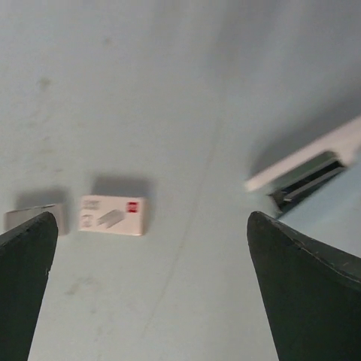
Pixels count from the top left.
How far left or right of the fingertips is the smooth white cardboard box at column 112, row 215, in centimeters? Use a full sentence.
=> Compared with the fingertips, the smooth white cardboard box at column 112, row 215 sits off to the side by 3.1cm to the left.
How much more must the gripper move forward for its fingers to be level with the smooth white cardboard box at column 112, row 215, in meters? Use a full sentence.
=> The approach depth from the fingertips to the smooth white cardboard box at column 112, row 215 is about 0.066m.
